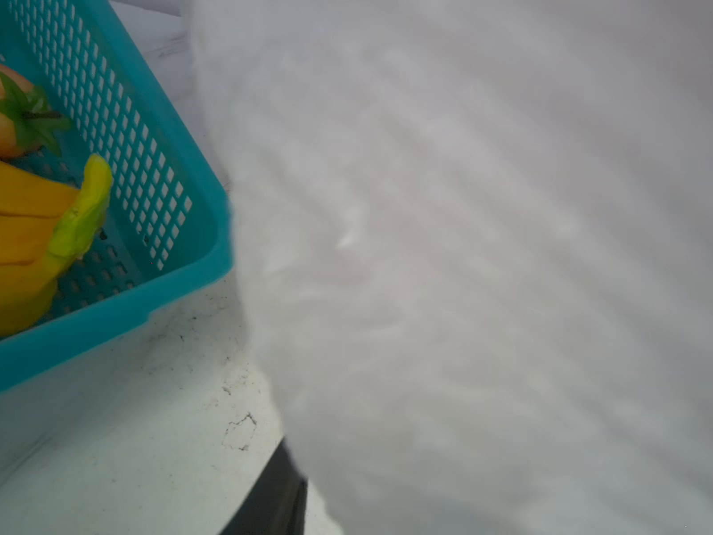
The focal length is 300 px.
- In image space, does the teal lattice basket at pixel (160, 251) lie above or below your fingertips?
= above
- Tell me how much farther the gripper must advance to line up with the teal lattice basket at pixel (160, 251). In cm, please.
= 13.7
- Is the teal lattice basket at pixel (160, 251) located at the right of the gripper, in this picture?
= no
